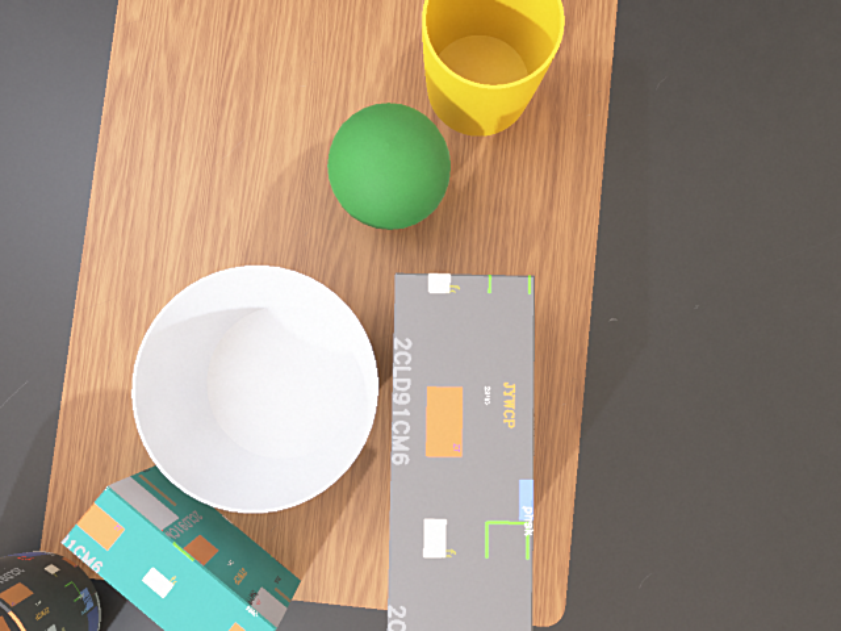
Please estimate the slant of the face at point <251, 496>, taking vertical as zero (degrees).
10°
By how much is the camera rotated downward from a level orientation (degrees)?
86°
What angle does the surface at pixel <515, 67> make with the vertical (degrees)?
89°
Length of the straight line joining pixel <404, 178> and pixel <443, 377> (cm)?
9.5 cm
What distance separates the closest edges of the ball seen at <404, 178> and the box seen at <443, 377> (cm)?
3.0 cm
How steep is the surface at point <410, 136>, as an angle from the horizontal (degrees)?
24°
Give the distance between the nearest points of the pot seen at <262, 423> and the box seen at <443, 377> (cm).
0.8 cm
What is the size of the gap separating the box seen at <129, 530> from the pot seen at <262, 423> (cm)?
2.1 cm
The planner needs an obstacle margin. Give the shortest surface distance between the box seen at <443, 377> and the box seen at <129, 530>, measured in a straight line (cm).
5.1 cm
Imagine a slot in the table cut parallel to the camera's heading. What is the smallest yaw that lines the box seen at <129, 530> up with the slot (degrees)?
53°
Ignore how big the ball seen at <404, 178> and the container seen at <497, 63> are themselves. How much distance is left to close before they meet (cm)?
1.3 cm
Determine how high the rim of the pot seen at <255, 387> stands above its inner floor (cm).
5.2 cm
